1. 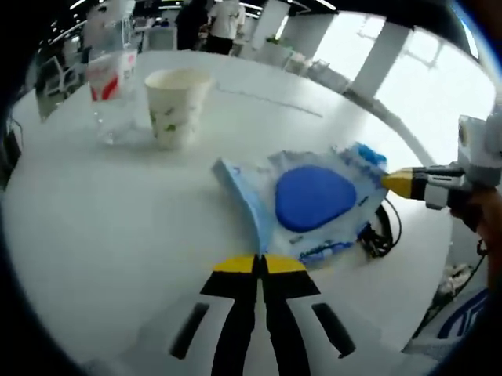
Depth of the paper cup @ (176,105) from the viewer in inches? 5.0 inches
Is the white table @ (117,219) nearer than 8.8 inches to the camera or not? Yes
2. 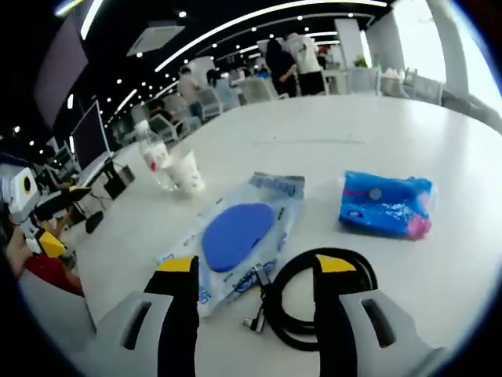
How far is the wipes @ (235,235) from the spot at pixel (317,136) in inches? 12.3 inches
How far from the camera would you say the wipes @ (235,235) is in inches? 7.7 inches
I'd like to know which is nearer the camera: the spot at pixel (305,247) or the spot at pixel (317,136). The spot at pixel (305,247)
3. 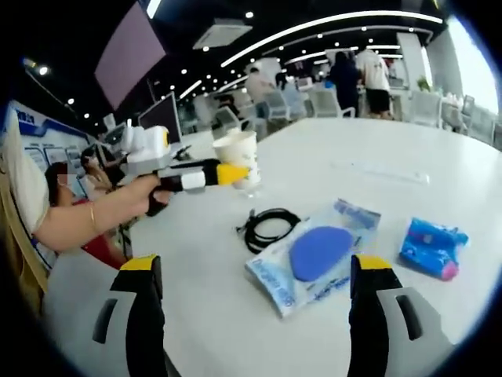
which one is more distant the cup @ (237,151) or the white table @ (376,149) The white table
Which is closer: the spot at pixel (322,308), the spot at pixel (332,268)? The spot at pixel (322,308)
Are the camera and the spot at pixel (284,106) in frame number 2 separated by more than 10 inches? Yes
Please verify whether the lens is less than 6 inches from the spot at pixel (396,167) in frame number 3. No
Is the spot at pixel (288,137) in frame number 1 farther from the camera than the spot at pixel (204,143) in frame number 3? No
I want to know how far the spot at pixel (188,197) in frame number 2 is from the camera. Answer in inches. 12.5 inches
